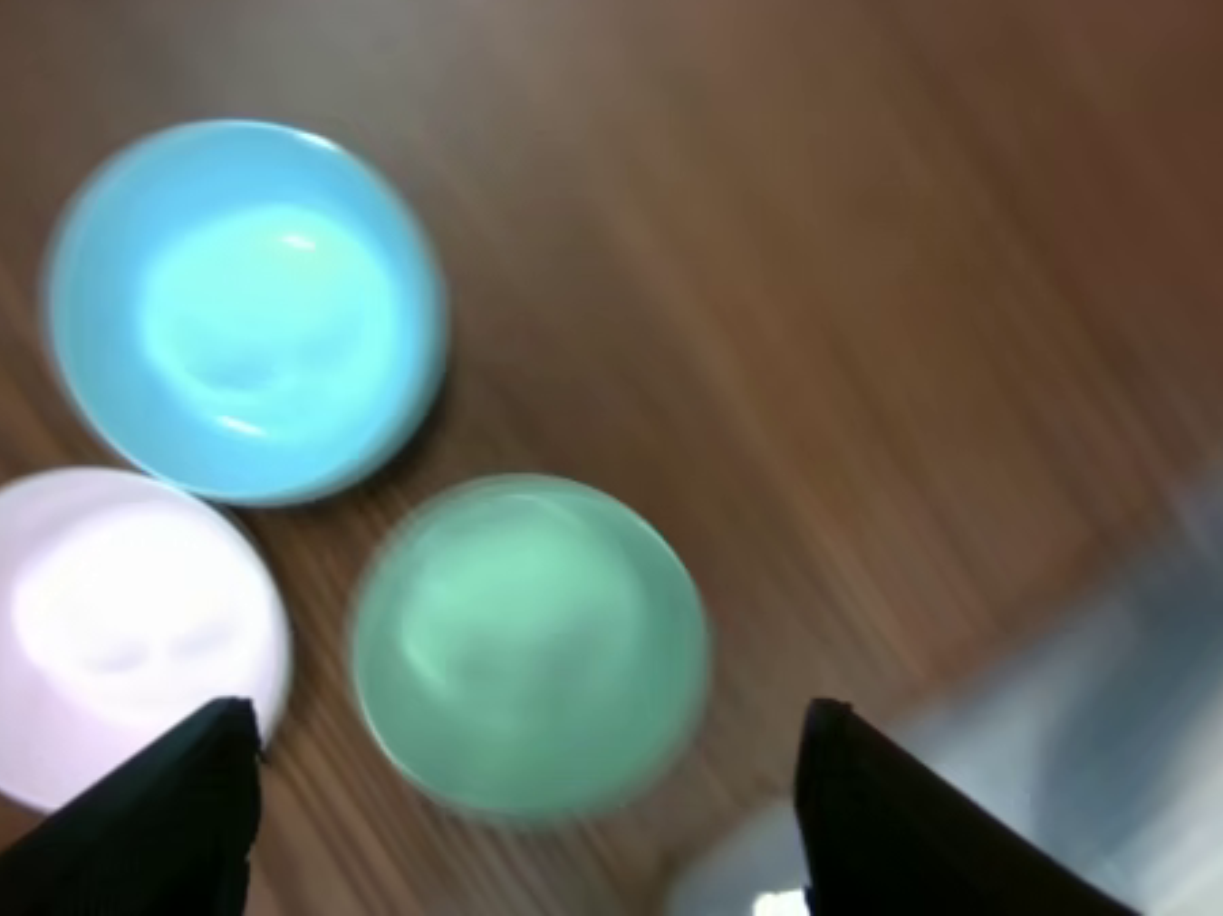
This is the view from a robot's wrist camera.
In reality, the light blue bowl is 12.4 cm wide.
